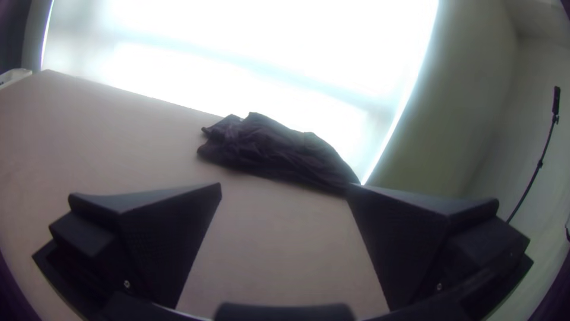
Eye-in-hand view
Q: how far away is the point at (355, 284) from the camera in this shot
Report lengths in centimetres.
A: The depth of the point at (355, 284) is 19.2 cm.
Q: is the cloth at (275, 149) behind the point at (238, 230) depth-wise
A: Yes
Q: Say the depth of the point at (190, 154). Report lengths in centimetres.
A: The z-distance from the camera to the point at (190, 154) is 33.1 cm.
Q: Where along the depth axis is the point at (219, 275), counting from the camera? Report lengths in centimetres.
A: The depth at the point at (219, 275) is 16.2 cm.
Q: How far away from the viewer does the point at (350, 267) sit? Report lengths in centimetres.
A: From the look of it, the point at (350, 267) is 21.7 cm from the camera.
